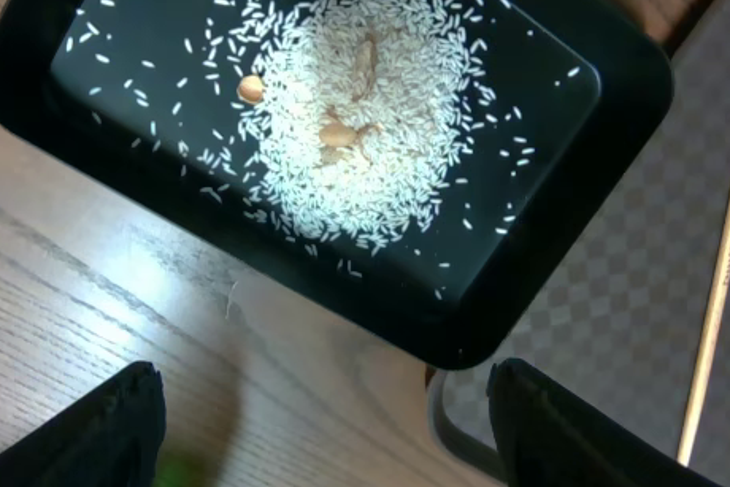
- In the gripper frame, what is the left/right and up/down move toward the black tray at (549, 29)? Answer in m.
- 0.119 metres to the right, then 0.037 metres up.
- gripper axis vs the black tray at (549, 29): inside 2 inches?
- No.
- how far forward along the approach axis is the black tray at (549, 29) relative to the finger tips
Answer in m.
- 0.210 metres.
